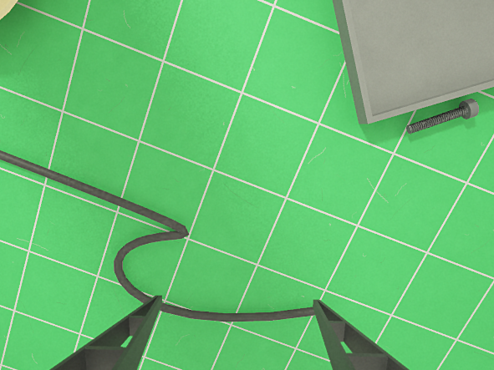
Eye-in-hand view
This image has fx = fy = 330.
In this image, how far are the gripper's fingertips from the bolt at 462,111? approx 17.5 cm
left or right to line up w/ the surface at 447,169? Right for the surface at 447,169.
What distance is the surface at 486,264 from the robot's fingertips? That's about 18.8 cm.
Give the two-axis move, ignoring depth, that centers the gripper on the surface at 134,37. 6.5 cm left and 13.6 cm up, then it's aligned.
